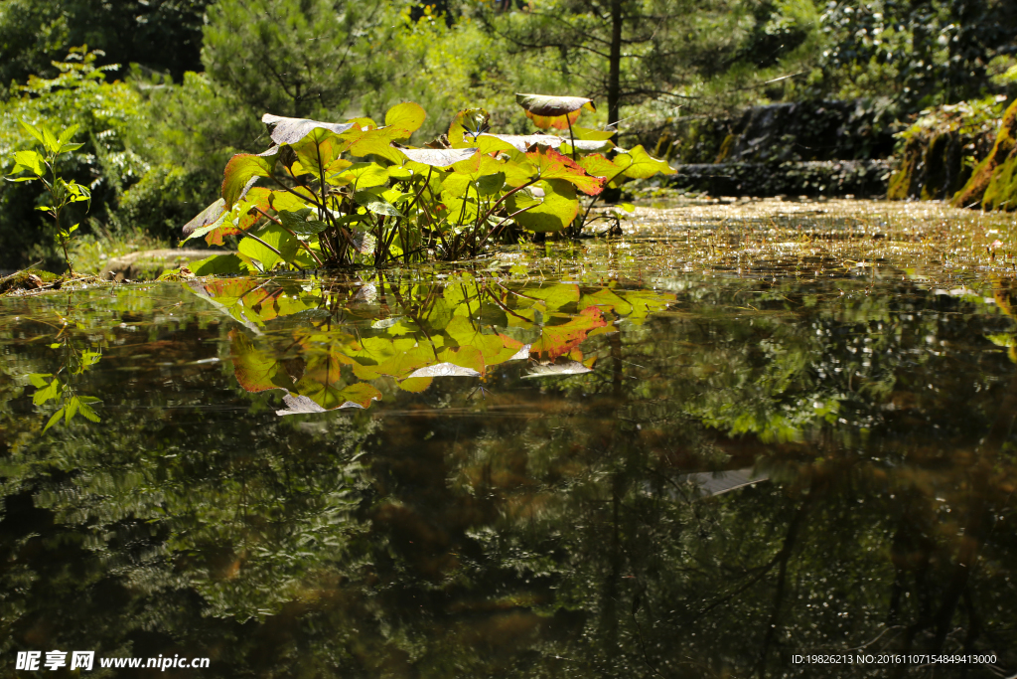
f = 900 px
viewer distance to the clump of green leaves at [408, 188] (millimetres)	1516
viewer distance to the point at [268, 521] (millimetres)	587
viewer distance to the point at [189, 523] (millimetres)	588
viewer distance to the point at [346, 567] (millimetres)	558
viewer distance to the point at [564, 572] (millimetres)	551
